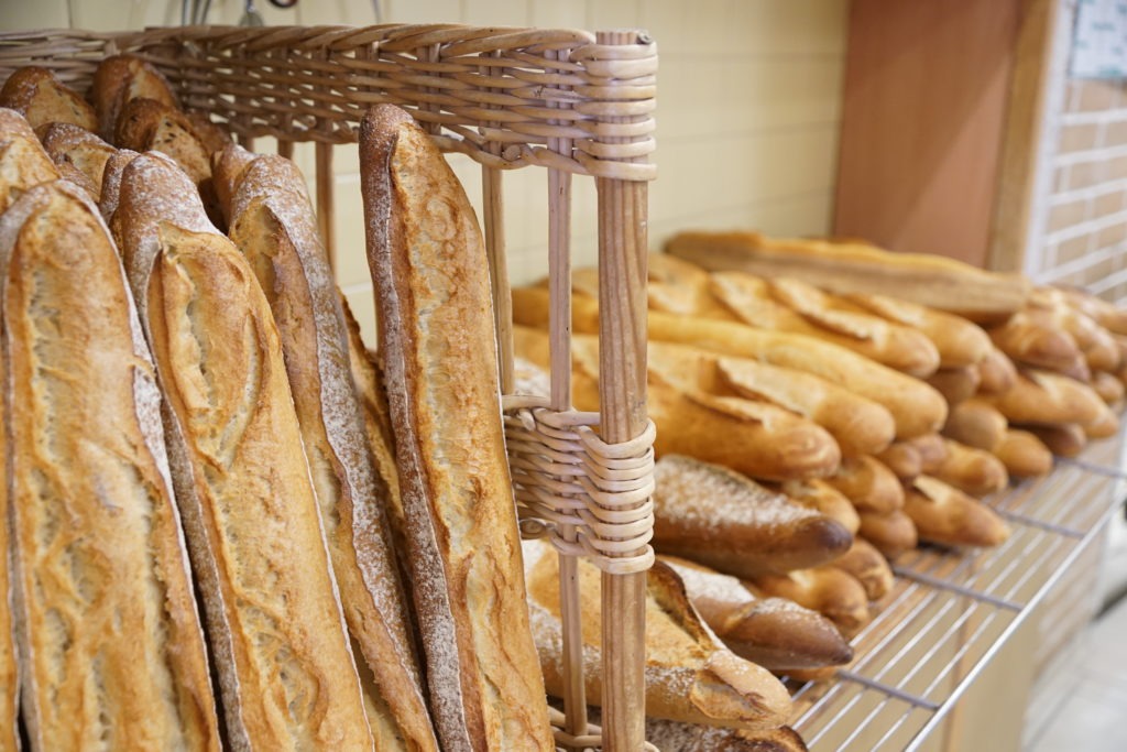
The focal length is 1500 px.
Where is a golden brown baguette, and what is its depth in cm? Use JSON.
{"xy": [773, 351], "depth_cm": 139.2}
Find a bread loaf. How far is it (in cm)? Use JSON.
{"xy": [857, 270], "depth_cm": 156.7}
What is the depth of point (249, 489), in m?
0.875
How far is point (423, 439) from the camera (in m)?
0.922
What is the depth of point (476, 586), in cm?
92.7
